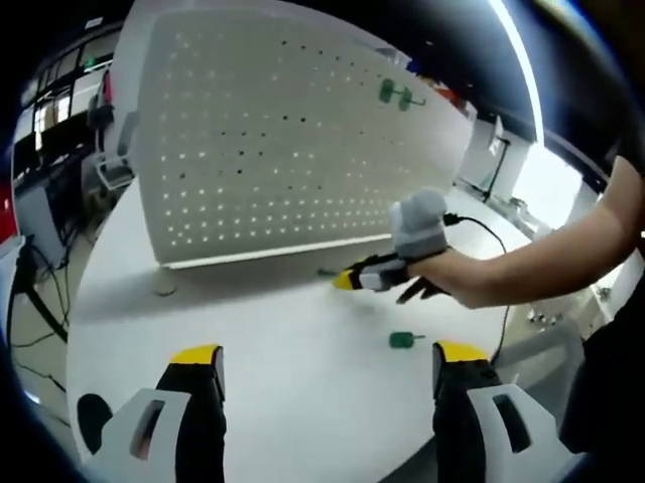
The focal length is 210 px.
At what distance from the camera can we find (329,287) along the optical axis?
0.35m

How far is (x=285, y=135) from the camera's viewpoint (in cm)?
25.5

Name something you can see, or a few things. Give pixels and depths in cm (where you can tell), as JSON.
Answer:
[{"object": "white table", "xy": [282, 342], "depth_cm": 24.7}, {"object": "white pegboard", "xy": [282, 152], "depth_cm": 27.0}, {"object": "black cable", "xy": [477, 221]}]

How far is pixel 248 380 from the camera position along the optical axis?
0.20 metres

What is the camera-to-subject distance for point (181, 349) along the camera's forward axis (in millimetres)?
194

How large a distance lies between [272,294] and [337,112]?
0.28m

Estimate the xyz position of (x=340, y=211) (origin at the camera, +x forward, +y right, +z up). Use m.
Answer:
(0.394, 0.026, 0.065)

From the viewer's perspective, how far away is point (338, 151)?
1.014 feet

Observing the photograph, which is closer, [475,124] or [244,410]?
[244,410]

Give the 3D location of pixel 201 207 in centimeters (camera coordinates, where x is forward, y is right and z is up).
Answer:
(25.7, -17.3, 5.4)

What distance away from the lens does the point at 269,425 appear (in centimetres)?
15.8

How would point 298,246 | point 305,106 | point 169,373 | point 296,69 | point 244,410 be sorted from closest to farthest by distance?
point 169,373
point 244,410
point 296,69
point 305,106
point 298,246

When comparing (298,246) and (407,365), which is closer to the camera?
(407,365)

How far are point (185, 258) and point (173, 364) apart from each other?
0.27 meters

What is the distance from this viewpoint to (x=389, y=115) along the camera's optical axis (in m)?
0.30

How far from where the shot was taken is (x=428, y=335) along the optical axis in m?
0.30

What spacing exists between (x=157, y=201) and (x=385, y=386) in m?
0.38

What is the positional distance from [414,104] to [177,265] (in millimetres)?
507
